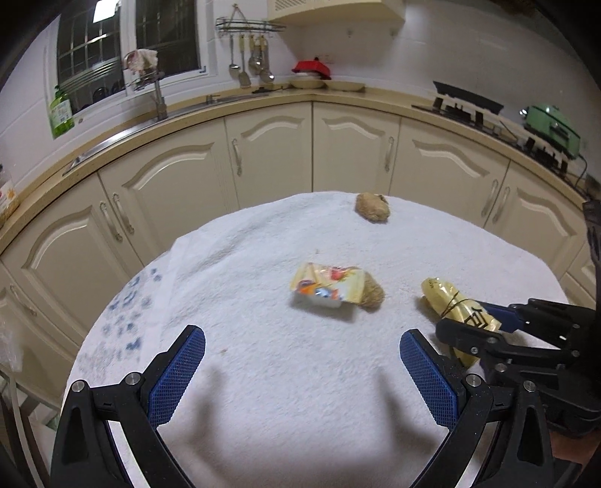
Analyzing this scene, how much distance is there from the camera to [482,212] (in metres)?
0.567

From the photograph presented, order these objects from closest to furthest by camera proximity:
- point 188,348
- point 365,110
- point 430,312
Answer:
1. point 188,348
2. point 430,312
3. point 365,110

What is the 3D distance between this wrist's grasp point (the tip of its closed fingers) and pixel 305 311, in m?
0.053

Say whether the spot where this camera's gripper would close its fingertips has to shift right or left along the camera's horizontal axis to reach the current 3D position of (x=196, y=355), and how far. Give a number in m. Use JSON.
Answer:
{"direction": "left", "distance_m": 0.048}

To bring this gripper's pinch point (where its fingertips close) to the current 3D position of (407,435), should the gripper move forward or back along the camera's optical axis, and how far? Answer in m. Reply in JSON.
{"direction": "back", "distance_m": 0.022}

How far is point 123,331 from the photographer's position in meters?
0.165

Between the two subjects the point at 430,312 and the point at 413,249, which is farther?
the point at 413,249

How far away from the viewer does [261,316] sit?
179 mm

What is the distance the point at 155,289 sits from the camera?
198 mm

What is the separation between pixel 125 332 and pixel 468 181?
2.737ft

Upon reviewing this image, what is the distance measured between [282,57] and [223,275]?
1.495m

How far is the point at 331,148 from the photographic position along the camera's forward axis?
86.4cm

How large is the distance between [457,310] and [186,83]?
52.15 inches

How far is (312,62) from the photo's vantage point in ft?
3.342

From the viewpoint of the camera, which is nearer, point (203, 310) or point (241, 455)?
point (241, 455)

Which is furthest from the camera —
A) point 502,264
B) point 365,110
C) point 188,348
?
point 365,110

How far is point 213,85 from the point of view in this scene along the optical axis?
91.9cm

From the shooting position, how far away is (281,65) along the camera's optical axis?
107.1cm

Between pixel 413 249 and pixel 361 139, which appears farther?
pixel 361 139

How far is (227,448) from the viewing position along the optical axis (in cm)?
10.7

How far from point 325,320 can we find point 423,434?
11.5cm

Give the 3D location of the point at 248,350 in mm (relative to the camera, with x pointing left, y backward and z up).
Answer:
(36, -159, -65)

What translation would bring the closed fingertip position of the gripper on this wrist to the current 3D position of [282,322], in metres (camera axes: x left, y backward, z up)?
(0.012, -0.045, -0.012)

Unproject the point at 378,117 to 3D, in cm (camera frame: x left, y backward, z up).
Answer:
(-26.5, -65.0, 47.4)

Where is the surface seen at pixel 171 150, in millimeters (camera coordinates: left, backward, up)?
(344, -521, 295)

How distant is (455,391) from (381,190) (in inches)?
33.69

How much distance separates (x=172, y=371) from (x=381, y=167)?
854mm
